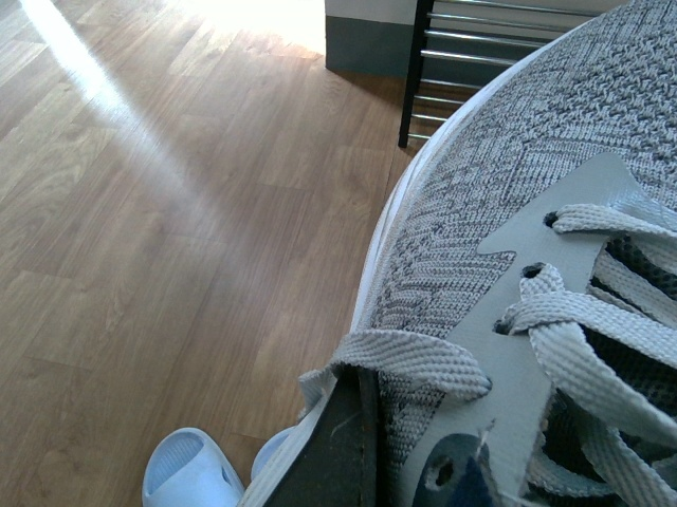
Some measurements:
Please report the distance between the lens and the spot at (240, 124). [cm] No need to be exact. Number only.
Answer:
87
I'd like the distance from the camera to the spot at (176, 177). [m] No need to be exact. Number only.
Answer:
0.78
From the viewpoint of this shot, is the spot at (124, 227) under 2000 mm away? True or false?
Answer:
True
